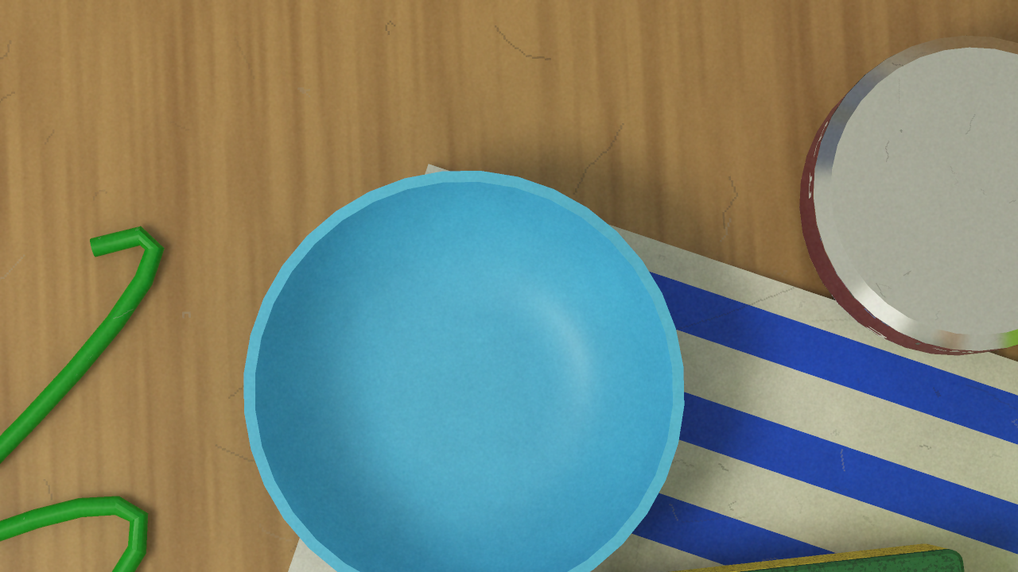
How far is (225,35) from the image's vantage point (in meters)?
0.591

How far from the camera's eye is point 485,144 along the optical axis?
0.589m

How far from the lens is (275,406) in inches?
21.97

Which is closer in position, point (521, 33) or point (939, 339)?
point (939, 339)

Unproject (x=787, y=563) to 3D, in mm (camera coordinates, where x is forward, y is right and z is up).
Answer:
(556, 75, -75)

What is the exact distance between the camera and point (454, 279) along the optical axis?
579mm

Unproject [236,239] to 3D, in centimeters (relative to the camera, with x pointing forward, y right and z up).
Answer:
(58.6, -7.7, 1.3)

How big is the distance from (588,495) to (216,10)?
17.4 centimetres

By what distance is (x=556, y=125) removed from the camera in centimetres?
58.9

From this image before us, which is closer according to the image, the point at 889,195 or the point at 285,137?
the point at 889,195

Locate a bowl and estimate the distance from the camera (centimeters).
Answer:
(464, 381), 57.7 centimeters

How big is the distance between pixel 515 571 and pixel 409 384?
6.1 cm

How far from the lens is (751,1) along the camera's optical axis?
0.592 meters

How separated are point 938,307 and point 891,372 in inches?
1.53

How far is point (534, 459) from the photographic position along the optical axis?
0.575 meters

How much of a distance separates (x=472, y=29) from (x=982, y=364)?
17.2 centimetres

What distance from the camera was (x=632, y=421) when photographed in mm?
565

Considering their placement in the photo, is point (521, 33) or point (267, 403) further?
point (521, 33)
